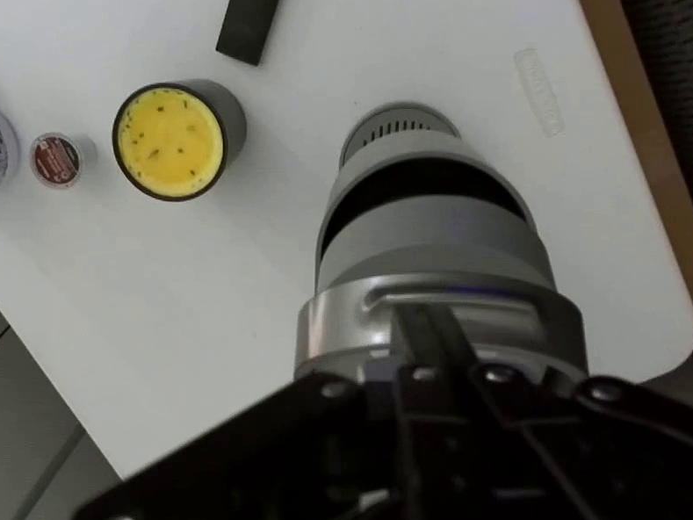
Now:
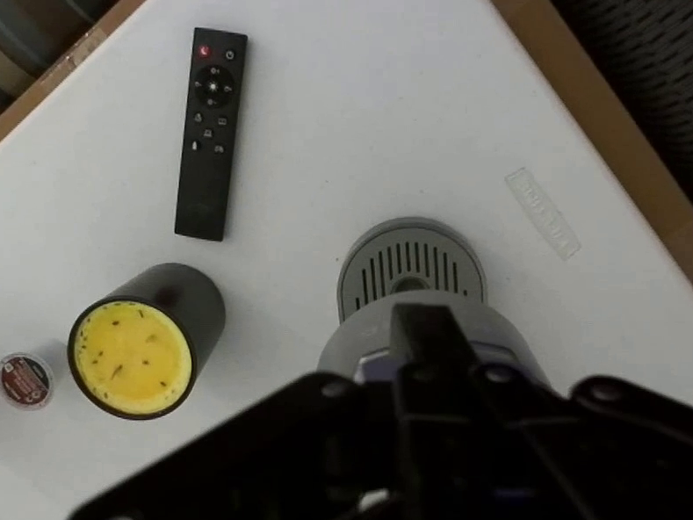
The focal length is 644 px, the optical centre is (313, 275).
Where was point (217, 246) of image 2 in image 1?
[251, 71]
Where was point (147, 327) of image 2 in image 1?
[189, 117]
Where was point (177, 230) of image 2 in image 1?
[218, 47]
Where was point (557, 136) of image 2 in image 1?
[565, 25]
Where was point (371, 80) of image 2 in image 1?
out of view
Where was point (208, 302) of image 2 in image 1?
[236, 118]
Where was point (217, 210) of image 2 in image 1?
[258, 36]
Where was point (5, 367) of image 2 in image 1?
[40, 144]
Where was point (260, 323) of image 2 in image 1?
[274, 151]
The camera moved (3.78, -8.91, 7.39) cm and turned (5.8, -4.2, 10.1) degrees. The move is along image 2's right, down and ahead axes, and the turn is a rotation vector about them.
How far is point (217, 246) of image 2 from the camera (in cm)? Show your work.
In image 1: (251, 71)
Lens distortion: small
With the camera's turn undone = (251, 71) rotated by (-5.8, 4.2, -10.1) degrees = (271, 151)
Disparity in y = 151 - 246 = -95 px
Pixels from centre = 151 - 275 = -124 px
Depth = (focal length * move down - pixels from centre * move ahead) / disparity = (644 * (-8.91) - (-124) * 7.39) / (-95) = (-5738.04 - (-916.36)) / (-95) = -4821.68 / (-95) = 50.8 cm
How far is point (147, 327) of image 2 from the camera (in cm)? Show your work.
In image 1: (189, 117)
Lens distortion: small
With the camera's turn undone = (189, 117) rotated by (-5.8, 4.2, -10.1) degrees = (220, 205)
Disparity in y = 205 - 327 = -122 px
Pixels from centre = 205 - 275 = -70 px
Depth = (focal length * move down - pixels from centre * move ahead) / disparity = (644 * (-8.91) - (-70) * 7.39) / (-122) = (-5738.04 - (-517.3)) / (-122) = -5220.74 / (-122) = 42.8 cm
